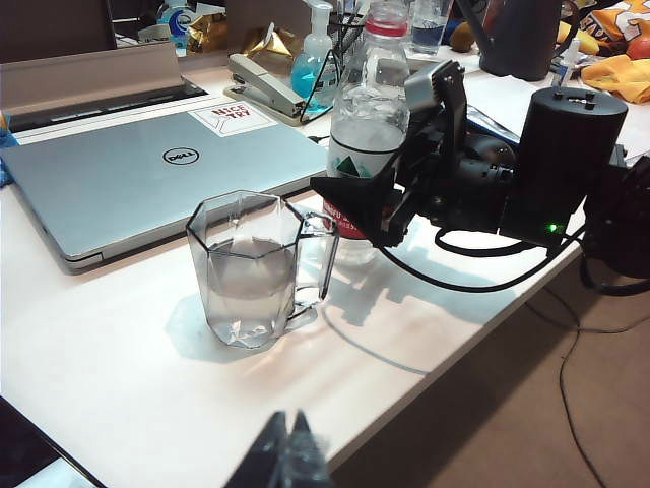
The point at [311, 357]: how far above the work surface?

0 mm

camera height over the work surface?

294 mm

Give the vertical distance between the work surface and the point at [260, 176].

21 mm

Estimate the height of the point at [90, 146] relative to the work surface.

20 mm

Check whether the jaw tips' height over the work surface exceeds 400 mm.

no

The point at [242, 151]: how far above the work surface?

20 mm

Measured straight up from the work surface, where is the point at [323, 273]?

45 mm

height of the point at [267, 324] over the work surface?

26 mm

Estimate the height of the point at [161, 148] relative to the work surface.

20 mm

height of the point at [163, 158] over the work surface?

21 mm

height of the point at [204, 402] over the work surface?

0 mm

